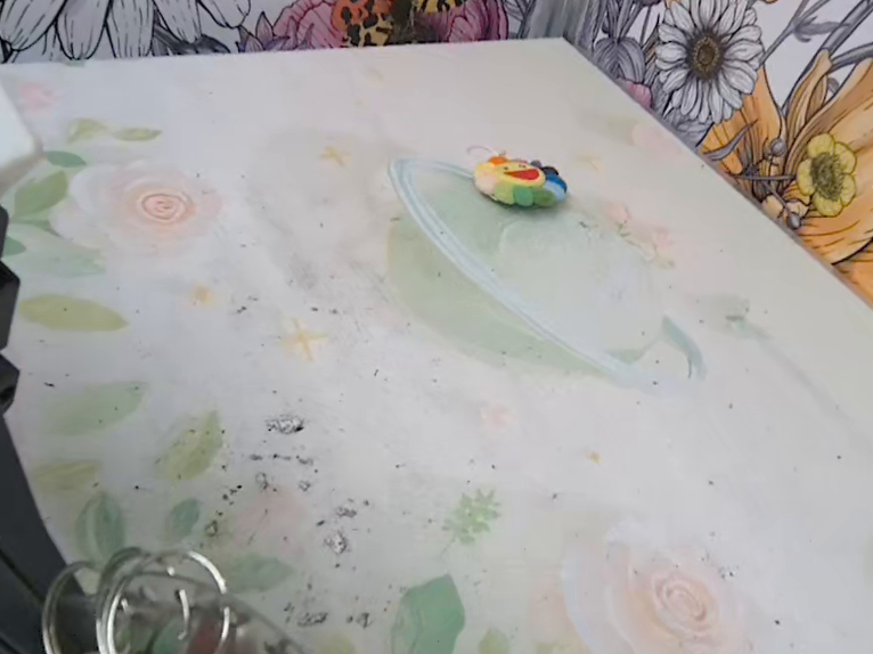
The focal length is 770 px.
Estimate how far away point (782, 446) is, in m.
0.476
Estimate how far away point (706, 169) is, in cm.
70.2
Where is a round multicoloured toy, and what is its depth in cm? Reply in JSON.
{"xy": [516, 184], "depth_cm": 57.1}
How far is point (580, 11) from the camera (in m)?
0.865
